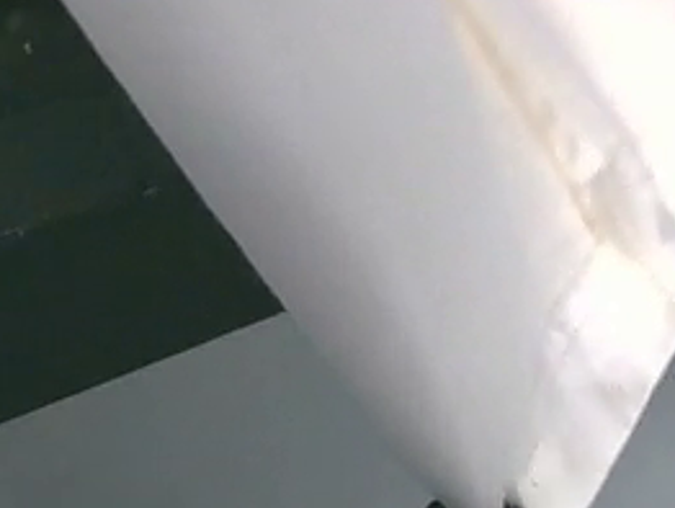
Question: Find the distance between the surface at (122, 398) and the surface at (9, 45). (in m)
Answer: 0.107 metres.

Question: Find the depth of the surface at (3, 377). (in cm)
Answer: 28.2 centimetres.

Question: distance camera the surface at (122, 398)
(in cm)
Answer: 30.8 centimetres.

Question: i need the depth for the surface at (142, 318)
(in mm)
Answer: 298 millimetres.

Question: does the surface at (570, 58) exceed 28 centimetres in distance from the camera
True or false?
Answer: False.

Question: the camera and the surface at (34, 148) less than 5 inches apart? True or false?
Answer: False.

